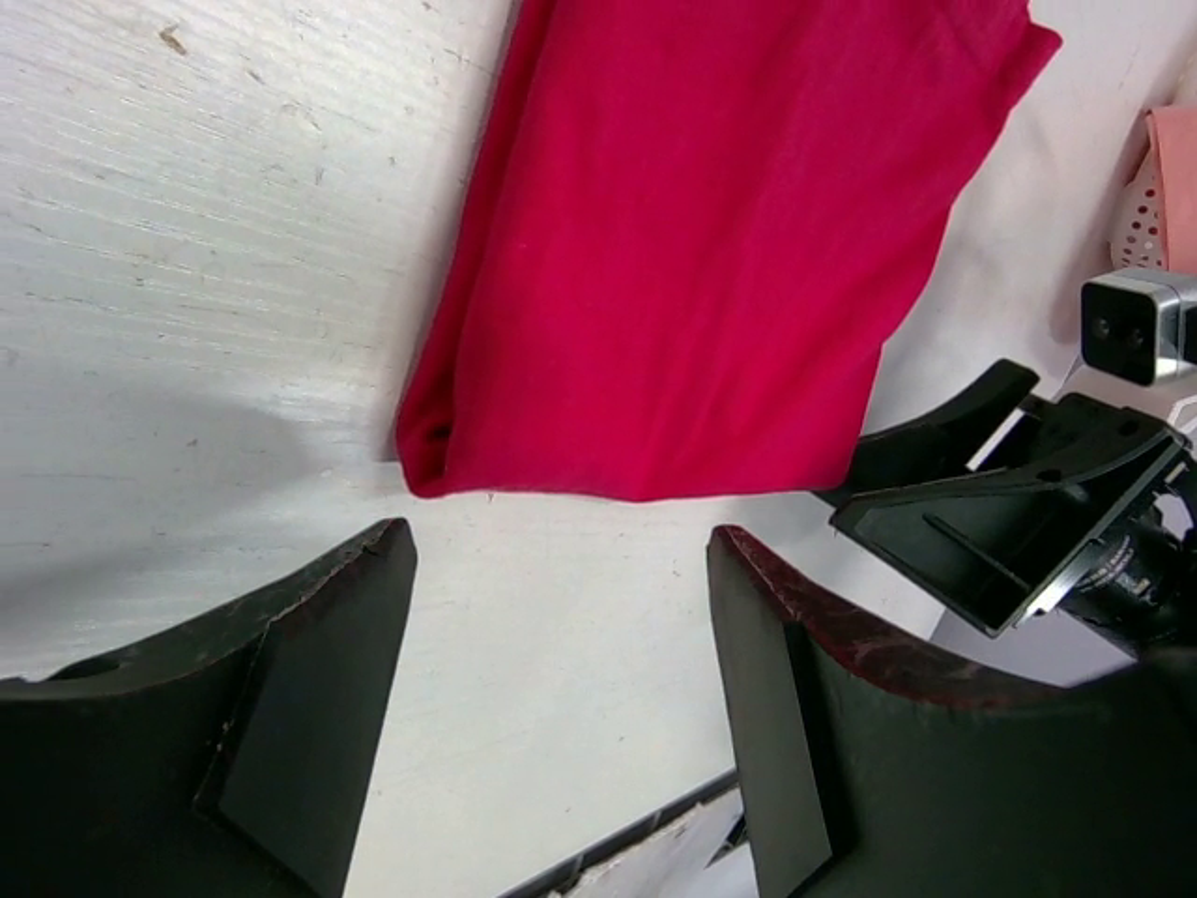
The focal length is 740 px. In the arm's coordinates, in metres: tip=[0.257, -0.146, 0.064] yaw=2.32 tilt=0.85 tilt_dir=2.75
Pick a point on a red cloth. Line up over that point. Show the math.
Red cloth: at (717, 186)
Going straight down, the gripper lands at: (461, 476)
Error right in the picture ≈ 0.091 m
Error up in the picture ≈ 0.049 m
Picture right, in the arm's axes = (cos(yaw), sin(yaw)) = (cos(2.32), sin(2.32)) = (-0.681, 0.732)
Picture up, in the arm's axes = (-sin(yaw), cos(yaw)) = (-0.732, -0.681)
Move = error right × picture right + error up × picture up = 0.091 × (-0.681, 0.732) + 0.049 × (-0.732, -0.681) = (-0.098, 0.033) m
Goal = tip + move = (0.257, -0.146) + (-0.098, 0.033) = (0.159, -0.113) m
Length of the move = √((-0.098)² + 0.033²) = 0.103 m
Already lined up (within 0.02 m)? 0.103 ≥ 0.02, so no
